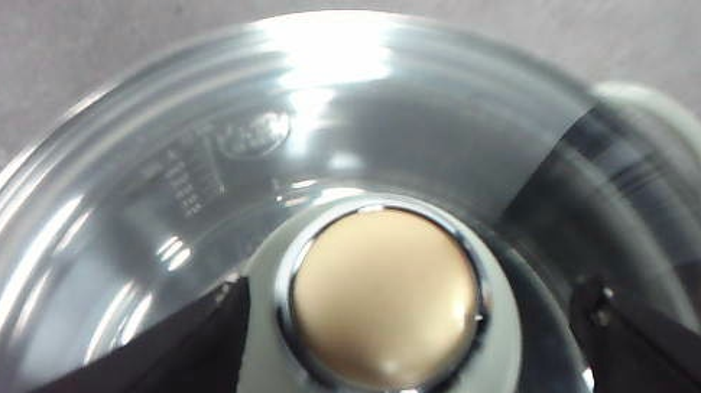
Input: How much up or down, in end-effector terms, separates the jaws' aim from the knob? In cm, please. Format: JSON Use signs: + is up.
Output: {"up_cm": -0.6}
